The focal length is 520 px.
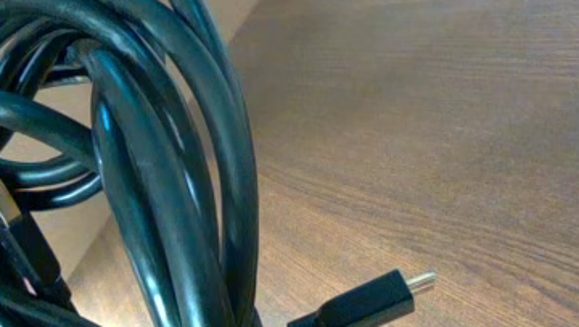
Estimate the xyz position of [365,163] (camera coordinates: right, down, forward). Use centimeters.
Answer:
(7.6, 0.0, 54.5)

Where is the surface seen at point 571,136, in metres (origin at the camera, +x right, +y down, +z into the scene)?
(0.203, -0.019, 0.404)

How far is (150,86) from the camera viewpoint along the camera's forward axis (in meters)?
0.087

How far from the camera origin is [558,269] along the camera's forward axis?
35.3 cm

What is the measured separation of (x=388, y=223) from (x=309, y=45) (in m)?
0.383

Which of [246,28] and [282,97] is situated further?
[246,28]

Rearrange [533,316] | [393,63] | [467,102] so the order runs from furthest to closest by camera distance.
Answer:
[393,63]
[467,102]
[533,316]

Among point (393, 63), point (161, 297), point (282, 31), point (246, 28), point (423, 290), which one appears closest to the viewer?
point (161, 297)

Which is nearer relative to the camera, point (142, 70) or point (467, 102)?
point (142, 70)

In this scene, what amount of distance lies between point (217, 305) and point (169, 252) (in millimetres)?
11

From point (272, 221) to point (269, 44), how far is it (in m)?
0.398

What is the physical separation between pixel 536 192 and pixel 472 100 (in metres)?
0.125

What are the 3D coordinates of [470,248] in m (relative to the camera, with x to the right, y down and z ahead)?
(0.134, 0.064, 0.406)

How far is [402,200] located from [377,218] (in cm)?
2.8

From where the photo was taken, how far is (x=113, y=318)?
2.368 feet

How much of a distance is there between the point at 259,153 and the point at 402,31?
0.233 metres

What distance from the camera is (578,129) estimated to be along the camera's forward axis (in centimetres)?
40.4

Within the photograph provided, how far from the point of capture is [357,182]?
1.760ft

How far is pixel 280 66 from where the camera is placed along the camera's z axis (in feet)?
2.668

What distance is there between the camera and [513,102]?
0.459 meters

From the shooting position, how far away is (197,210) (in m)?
0.084

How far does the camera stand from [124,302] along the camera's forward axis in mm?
726

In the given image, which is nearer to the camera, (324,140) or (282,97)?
(324,140)
